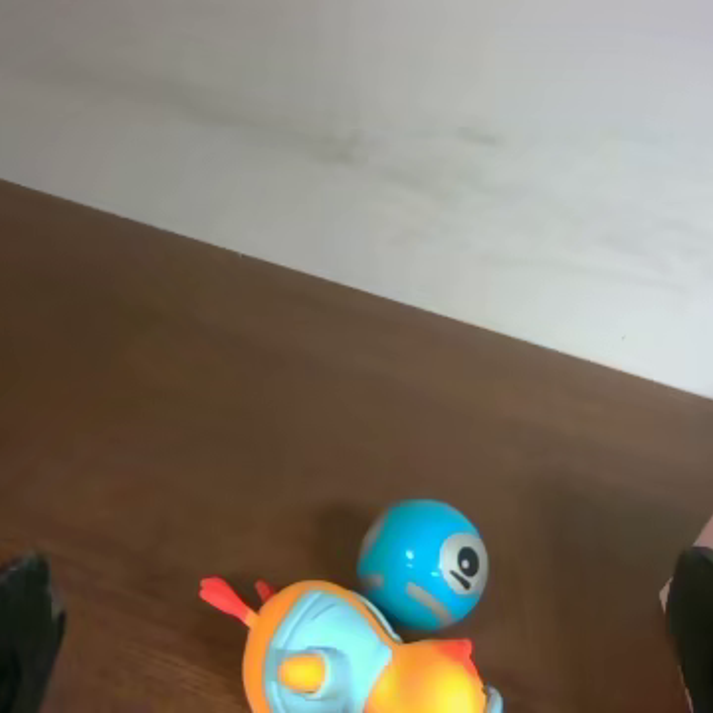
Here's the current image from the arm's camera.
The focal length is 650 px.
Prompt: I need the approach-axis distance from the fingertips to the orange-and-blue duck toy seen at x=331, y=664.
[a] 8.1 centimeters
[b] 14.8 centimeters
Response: a

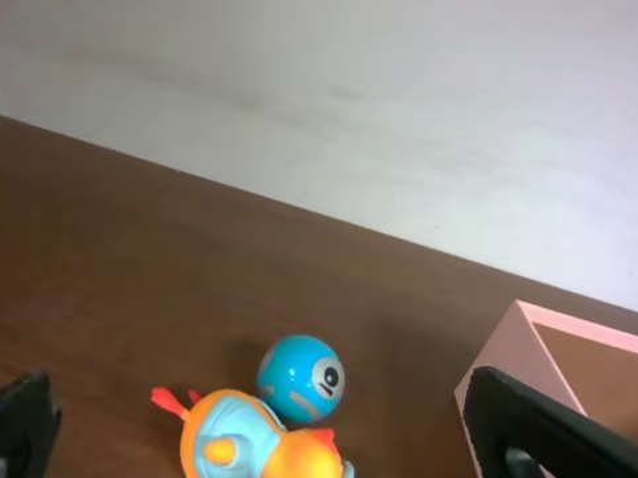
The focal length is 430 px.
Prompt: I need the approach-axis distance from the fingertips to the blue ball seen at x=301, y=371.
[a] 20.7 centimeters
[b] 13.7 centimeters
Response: b

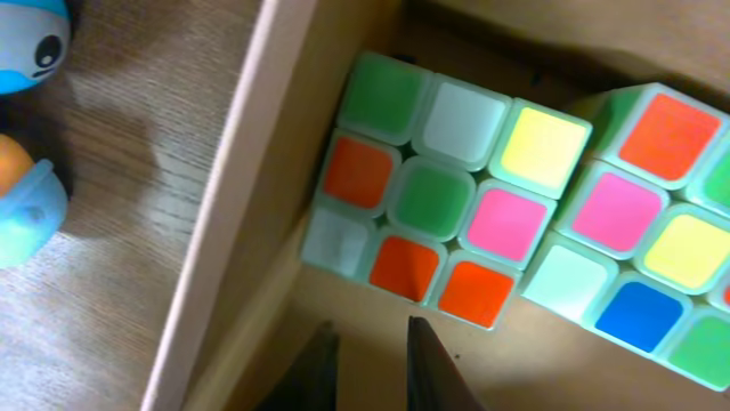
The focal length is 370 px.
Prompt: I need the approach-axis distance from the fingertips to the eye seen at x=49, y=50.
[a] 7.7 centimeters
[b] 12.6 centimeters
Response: a

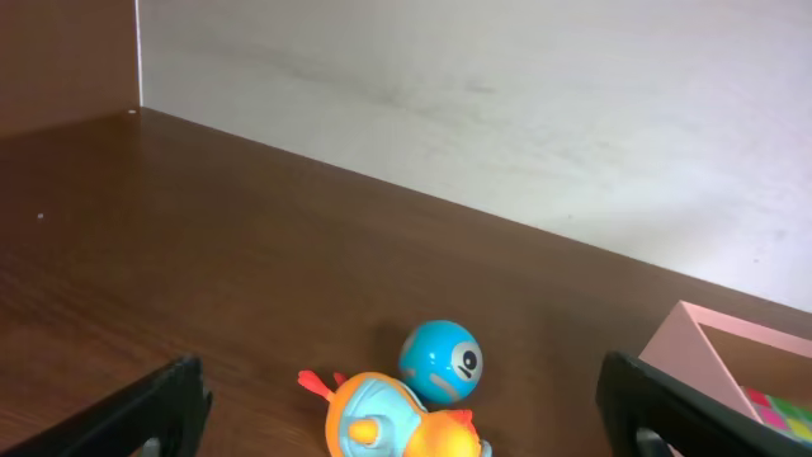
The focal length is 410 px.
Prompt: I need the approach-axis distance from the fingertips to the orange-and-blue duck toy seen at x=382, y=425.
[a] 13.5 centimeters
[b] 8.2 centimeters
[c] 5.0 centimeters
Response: b

